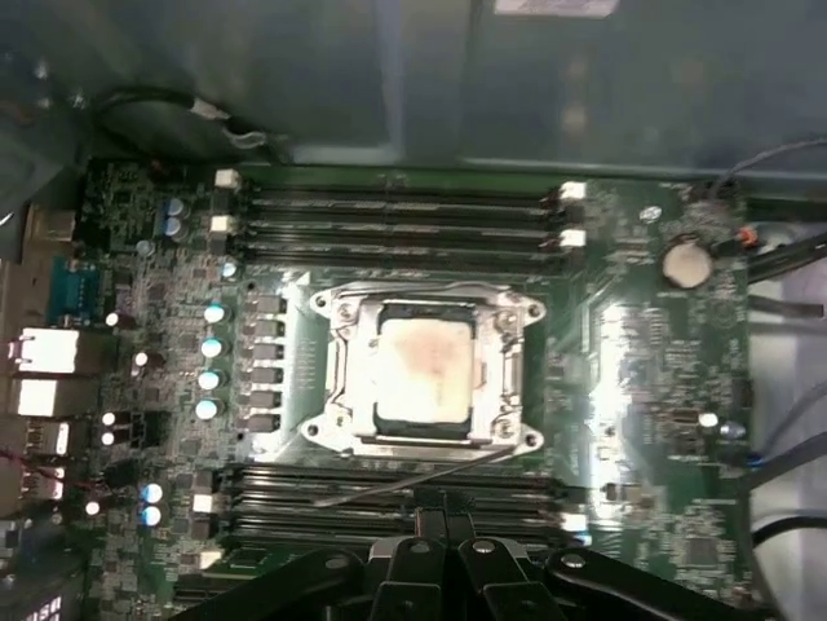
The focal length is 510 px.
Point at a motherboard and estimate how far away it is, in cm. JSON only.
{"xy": [334, 333], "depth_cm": 22.5}
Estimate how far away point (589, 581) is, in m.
0.103
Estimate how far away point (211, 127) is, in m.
0.209
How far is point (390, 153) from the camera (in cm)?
22.7
